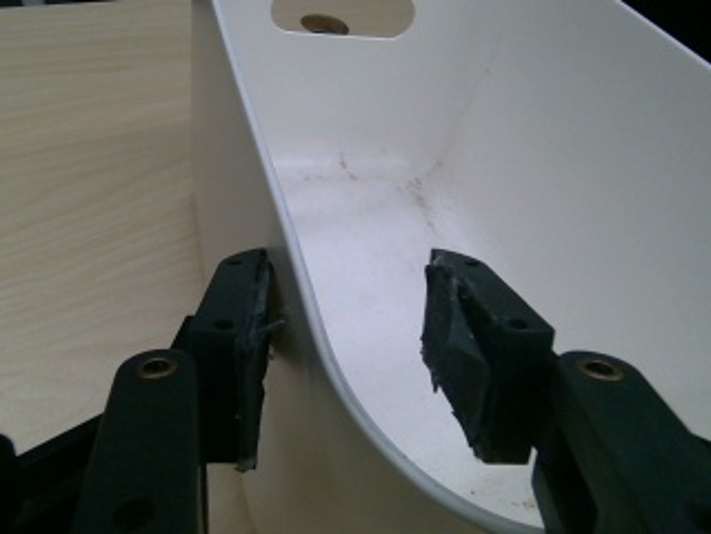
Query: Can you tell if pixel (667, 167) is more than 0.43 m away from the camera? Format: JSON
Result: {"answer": false}
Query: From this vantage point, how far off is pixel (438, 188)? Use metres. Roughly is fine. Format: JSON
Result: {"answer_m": 0.34}
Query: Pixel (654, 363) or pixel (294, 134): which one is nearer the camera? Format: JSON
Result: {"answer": "pixel (654, 363)"}
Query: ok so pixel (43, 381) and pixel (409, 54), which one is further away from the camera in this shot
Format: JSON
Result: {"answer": "pixel (409, 54)"}
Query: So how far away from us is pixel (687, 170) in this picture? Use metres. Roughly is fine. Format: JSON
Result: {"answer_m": 0.22}
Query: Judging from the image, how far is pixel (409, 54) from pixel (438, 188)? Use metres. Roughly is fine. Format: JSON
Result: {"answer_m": 0.09}
